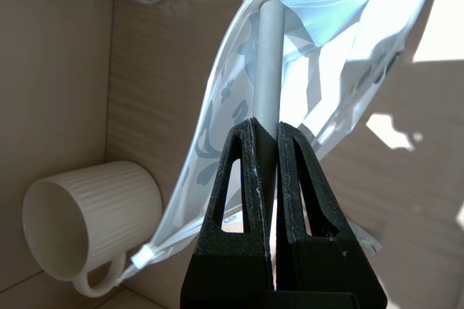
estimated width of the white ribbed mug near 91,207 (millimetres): 101
